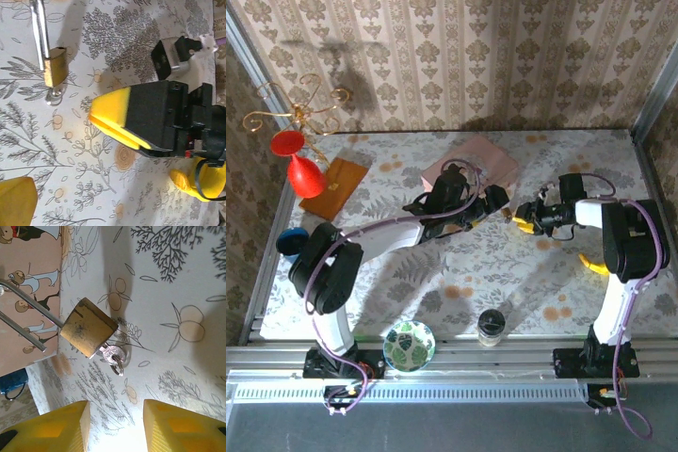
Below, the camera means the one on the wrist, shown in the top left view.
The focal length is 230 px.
Measure how far the padlock at <56, 67> is from the gripper's fingertips.
I estimate 13.8 cm.
